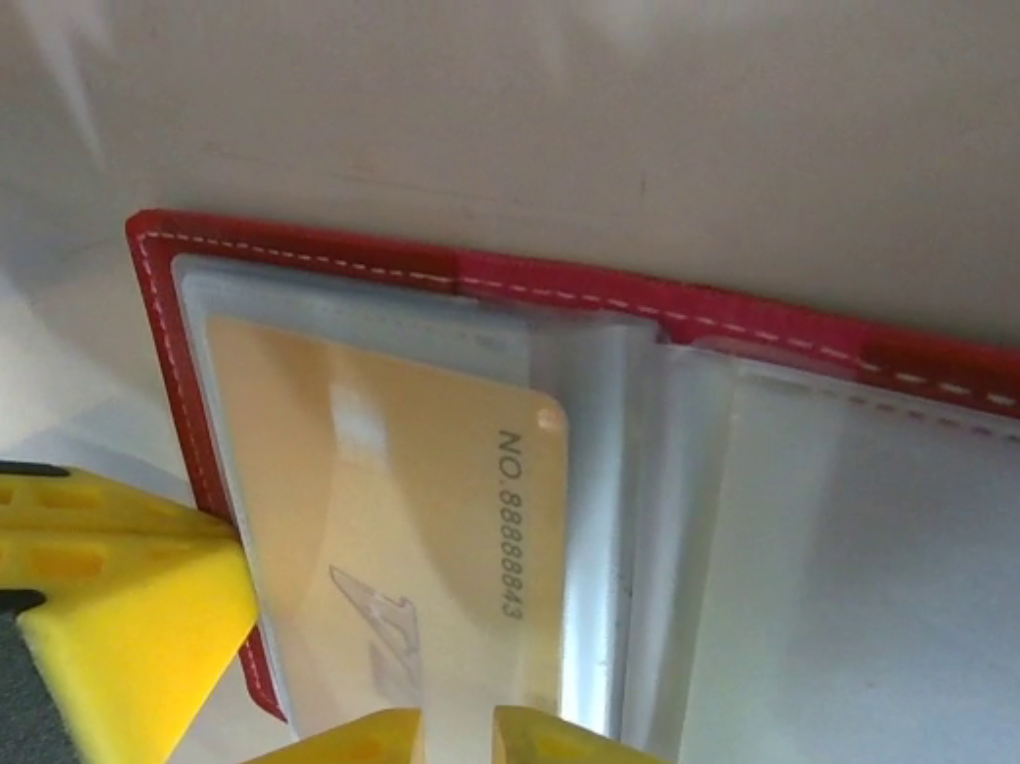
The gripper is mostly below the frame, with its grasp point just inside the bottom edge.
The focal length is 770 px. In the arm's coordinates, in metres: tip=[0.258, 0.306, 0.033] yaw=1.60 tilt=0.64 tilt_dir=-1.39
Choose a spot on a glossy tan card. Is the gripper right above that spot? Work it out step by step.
Glossy tan card: at (394, 508)
Where the gripper would land: (500, 700)
Error right in the image: about -0.015 m
Error up in the image: about 0.023 m
Image right, in the arm's axes = (cos(yaw), sin(yaw)) = (cos(1.60), sin(1.60)) = (-0.029, 1.000)
Image up, in the arm's axes = (-sin(yaw), cos(yaw)) = (-1.000, -0.029)
Move = error right * image right + error up * image up = -0.015 * (-0.029, 1.000) + 0.023 * (-1.000, -0.029) = (-0.023, -0.016) m
Target = tip + move = (0.258, 0.306) + (-0.023, -0.016) = (0.235, 0.290) m
Length of the move = sqrt((-0.023)^2 + (-0.016)^2) = 0.028 m
Lined up (within 0.02 m)? 0.028 >= 0.02, so no
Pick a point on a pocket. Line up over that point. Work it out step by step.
Pocket: at (611, 508)
Where the gripper would land: (500, 700)
Error right in the image: about 0.011 m
Error up in the image: about 0.033 m
Image right, in the arm's axes = (cos(yaw), sin(yaw)) = (cos(1.60), sin(1.60)) = (-0.029, 1.000)
Image up, in the arm's axes = (-sin(yaw), cos(yaw)) = (-1.000, -0.029)
Move = error right * image right + error up * image up = 0.011 * (-0.029, 1.000) + 0.033 * (-1.000, -0.029) = (-0.033, 0.010) m
Target = tip + move = (0.258, 0.306) + (-0.033, 0.010) = (0.225, 0.316) m
Length of the move = sqrt((-0.033)^2 + 0.010^2) = 0.034 m
Lined up before moving (within 0.02 m)? 0.034 >= 0.02, so no
